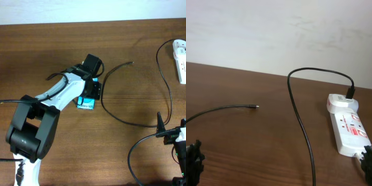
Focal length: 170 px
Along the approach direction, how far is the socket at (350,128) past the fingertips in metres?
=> 0.220m along the approach axis.
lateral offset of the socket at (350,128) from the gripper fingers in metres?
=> Approximately 0.140m right.
